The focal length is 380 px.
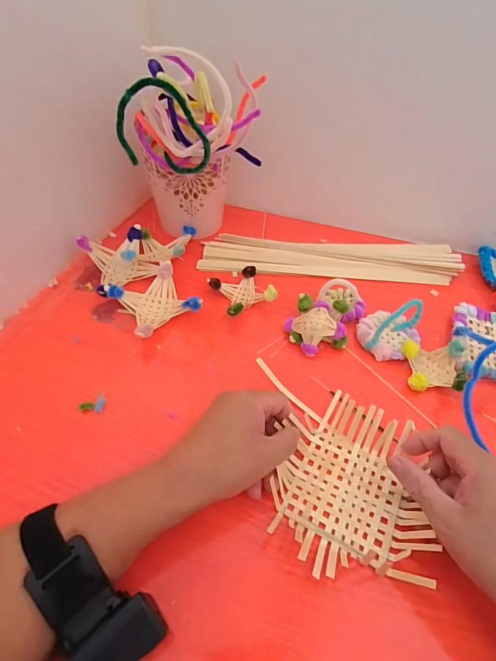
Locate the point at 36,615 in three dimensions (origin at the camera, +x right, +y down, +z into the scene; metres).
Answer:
(-0.119, 0.160, 0.211)

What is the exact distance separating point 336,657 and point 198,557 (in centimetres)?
11.3

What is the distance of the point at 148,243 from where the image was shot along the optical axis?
52.1 centimetres

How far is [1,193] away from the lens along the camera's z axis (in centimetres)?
40.5

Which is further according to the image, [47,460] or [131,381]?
[131,381]

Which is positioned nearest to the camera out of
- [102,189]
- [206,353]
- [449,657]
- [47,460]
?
[449,657]

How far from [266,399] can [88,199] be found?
37.3 cm

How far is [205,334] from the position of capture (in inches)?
17.35

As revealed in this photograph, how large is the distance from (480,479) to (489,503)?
1.6 centimetres

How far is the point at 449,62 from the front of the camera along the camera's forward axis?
512mm

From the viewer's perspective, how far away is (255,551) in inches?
11.41

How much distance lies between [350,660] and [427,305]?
38.2cm

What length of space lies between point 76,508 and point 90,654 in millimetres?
80

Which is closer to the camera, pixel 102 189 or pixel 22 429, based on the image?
pixel 22 429

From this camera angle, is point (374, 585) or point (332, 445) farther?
point (332, 445)

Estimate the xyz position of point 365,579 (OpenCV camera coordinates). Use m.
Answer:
(0.088, 0.186, 0.280)

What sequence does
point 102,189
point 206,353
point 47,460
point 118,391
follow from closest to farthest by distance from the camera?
point 47,460, point 118,391, point 206,353, point 102,189

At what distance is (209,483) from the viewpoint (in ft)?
0.845

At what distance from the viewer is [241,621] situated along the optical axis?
26.2cm

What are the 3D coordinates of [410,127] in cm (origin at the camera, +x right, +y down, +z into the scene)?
(24.5, -30.7, 56.7)

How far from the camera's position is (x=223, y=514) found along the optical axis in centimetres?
30.7

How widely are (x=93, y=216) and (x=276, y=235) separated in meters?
0.262

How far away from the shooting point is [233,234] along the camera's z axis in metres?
0.564
